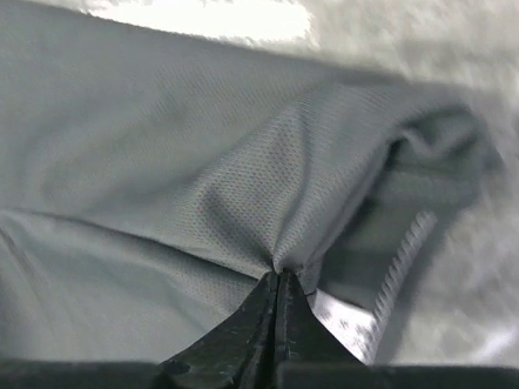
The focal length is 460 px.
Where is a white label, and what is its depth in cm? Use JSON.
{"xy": [351, 323], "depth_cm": 16.2}
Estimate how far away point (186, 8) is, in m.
0.14
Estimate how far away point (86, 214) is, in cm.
17.6
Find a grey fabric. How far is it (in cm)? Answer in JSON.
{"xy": [114, 175], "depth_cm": 16.7}
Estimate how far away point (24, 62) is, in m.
0.16
